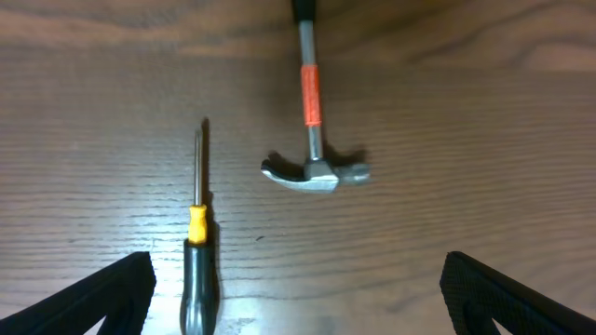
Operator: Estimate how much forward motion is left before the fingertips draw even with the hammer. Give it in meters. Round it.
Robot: 0.09 m.
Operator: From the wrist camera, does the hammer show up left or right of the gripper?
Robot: Right.
